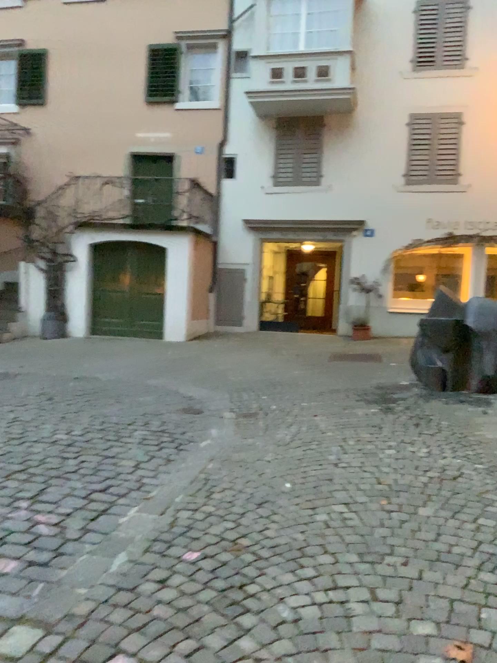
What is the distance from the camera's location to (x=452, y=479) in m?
3.72

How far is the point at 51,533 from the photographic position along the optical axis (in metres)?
2.85

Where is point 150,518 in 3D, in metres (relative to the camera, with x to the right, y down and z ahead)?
(-0.54, 1.07, 3.07)

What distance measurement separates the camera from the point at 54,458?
398 centimetres

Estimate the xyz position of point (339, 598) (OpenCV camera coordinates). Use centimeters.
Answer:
(38, 113, 228)

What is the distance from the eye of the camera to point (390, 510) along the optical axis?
3201 millimetres

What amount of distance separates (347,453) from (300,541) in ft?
5.10

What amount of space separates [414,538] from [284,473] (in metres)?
1.16

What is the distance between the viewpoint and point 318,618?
2.14 metres

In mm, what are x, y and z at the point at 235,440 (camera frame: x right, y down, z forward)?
(-100, 975, 4652)

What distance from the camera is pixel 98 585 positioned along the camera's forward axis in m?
2.38

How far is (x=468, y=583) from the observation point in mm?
2422

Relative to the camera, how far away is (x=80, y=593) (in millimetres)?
2320

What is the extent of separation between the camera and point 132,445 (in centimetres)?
440

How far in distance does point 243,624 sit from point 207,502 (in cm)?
123
